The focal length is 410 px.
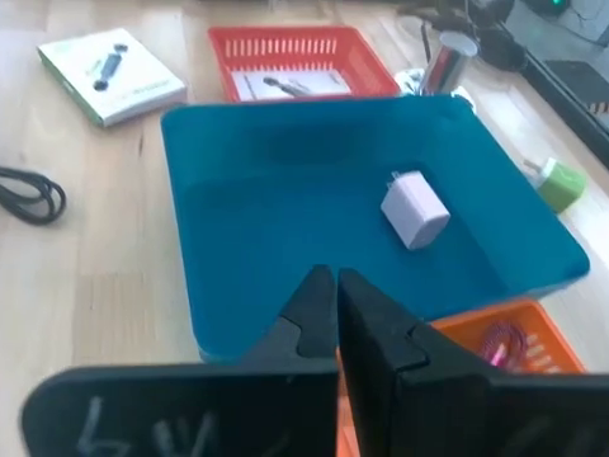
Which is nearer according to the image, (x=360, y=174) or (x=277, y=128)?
(x=277, y=128)

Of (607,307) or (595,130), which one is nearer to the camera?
(607,307)

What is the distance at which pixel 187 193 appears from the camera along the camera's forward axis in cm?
32.4

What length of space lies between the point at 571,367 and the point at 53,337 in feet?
0.989

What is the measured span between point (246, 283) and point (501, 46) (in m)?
0.483

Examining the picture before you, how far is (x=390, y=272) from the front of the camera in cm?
31.6

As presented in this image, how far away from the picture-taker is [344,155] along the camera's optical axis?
37.2 cm

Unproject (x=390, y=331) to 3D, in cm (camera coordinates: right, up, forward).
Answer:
(1.5, -1.8, 7.2)

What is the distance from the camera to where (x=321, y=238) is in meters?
0.324

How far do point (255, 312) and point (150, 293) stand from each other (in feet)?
0.231

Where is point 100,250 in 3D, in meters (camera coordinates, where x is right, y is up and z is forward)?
(-0.141, -0.015, 0.282)

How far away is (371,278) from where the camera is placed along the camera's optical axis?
31.0 cm

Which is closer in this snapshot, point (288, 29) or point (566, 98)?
point (288, 29)

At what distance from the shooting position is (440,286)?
1.038ft

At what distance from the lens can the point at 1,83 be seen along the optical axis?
362 millimetres

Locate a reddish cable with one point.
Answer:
(503, 343)

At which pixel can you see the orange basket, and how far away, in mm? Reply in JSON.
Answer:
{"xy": [530, 333], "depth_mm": 251}

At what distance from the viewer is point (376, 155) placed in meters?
0.384

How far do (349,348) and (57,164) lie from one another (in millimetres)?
320
